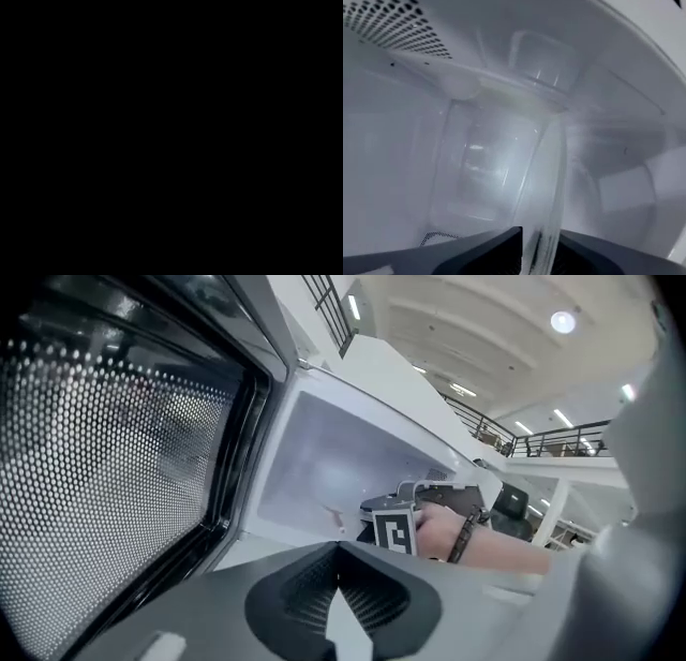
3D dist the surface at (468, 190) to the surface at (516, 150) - 122 mm
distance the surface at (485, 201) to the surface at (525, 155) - 123 mm
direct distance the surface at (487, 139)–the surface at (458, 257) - 237 mm
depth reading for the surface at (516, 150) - 290 mm
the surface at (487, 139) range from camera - 287 mm
